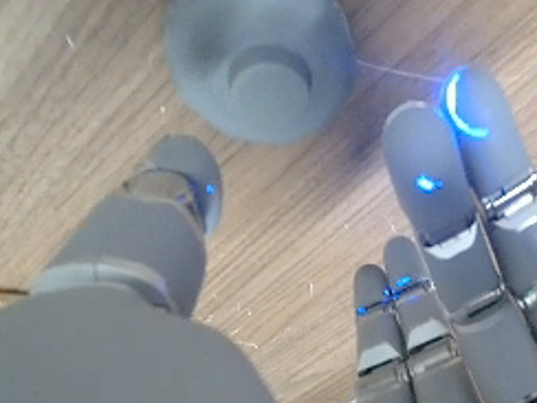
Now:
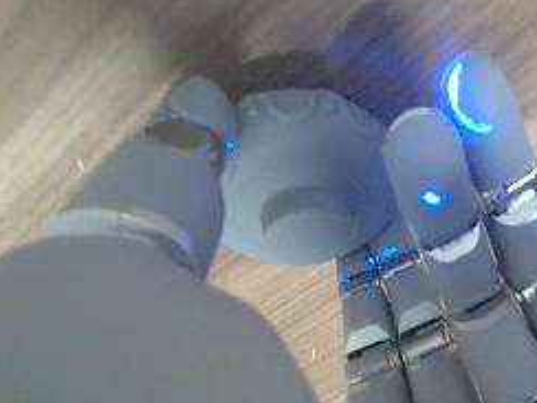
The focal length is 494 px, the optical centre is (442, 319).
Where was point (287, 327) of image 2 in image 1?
[281, 250]
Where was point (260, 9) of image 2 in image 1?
out of view
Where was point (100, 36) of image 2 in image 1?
out of view
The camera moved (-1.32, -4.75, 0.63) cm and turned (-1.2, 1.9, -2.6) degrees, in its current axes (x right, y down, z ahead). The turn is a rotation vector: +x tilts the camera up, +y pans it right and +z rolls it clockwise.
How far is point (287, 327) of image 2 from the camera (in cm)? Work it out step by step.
Match in image 1: (281, 250)
Lens distortion: small, but non-square pixels can throw off triangulation
Estimated depth ~ 25.6 cm
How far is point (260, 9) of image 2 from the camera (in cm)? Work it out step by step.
Match in image 1: out of view, so can't triangulate
Estimated depth ~ 11.9 cm
